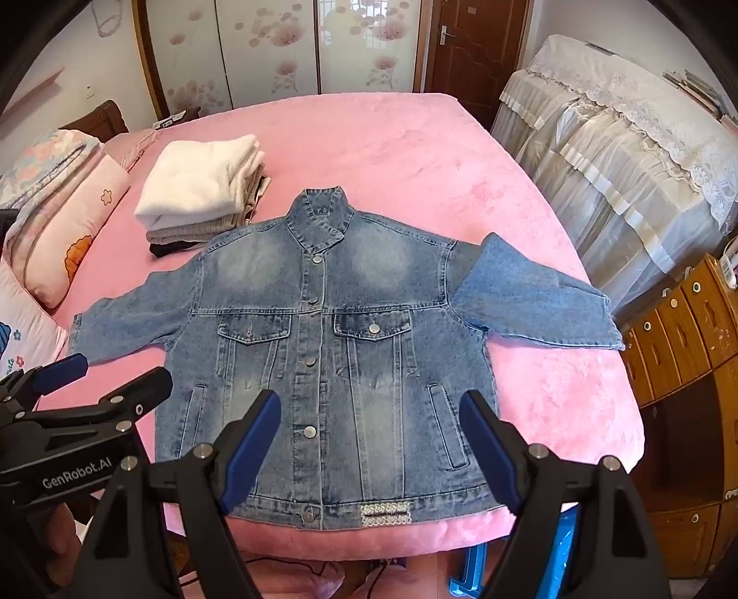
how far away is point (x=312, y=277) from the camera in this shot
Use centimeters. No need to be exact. I'd estimate 48 cm.
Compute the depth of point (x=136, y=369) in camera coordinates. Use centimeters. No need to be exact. That's 38 cm.
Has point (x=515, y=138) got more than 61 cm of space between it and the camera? yes
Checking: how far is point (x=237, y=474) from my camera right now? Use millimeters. That's 76 mm.
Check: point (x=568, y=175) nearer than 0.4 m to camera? no
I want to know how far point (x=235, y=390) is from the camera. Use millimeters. Somewhere near 371 mm.
